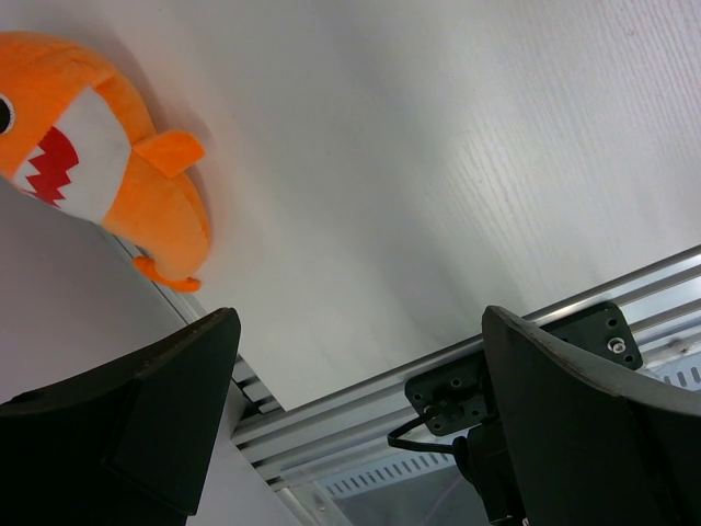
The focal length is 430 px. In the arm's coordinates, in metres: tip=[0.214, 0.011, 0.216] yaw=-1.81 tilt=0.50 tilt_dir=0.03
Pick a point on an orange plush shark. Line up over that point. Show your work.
Orange plush shark: pixel (81, 145)
Spot straight below the gripper: (399, 190)
Gap right in the image ≈ -0.191 m
Gap up in the image ≈ 0.045 m
Image right, in the arm's axes = (cos(yaw), sin(yaw)) = (cos(-1.81), sin(-1.81)) = (-0.237, -0.972)
Image up, in the arm's axes = (-sin(yaw), cos(yaw)) = (0.972, -0.237)
Move = gap right × image right + gap up × image up = -0.191 × (-0.237, -0.972) + 0.045 × (0.972, -0.237) = (0.089, 0.175) m
Target = tip + move = (0.214, 0.011) + (0.089, 0.175) = (0.303, 0.186) m
Length of the move = √(0.089² + 0.175²) = 0.196 m
Lined up before moving (within 0.02 m)? 0.196 ≥ 0.02, so no
